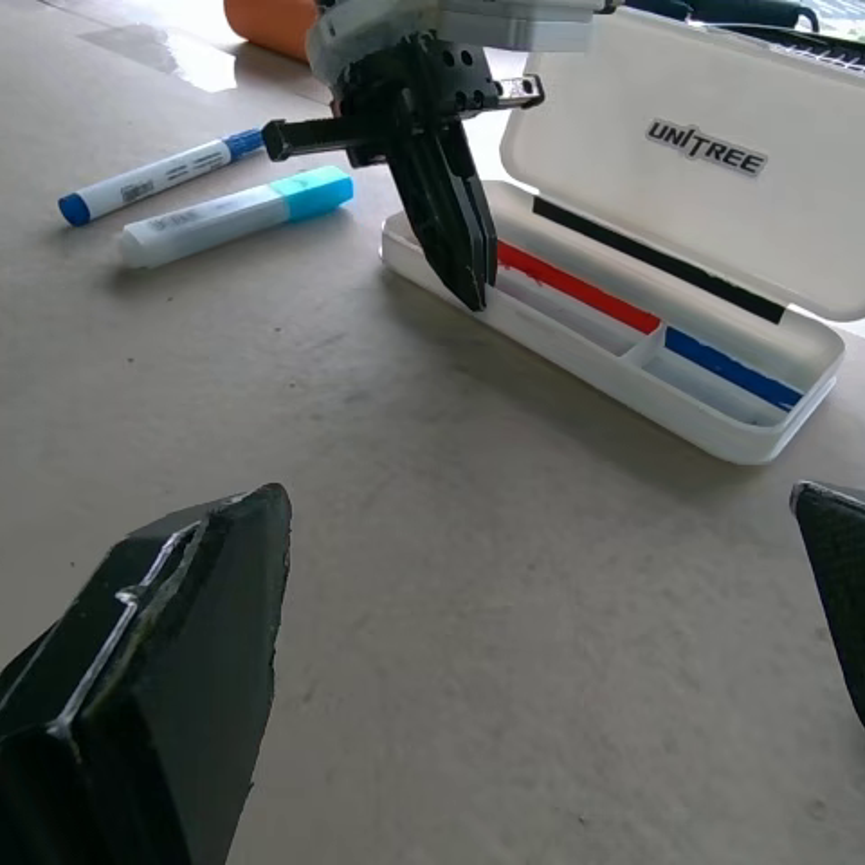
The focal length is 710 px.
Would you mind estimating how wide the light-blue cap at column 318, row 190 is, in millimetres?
21 mm
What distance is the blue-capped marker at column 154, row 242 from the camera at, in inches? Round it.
12 in
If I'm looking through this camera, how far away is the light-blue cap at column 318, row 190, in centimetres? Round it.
34 cm
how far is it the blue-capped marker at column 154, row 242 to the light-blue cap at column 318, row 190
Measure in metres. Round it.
0.08 m
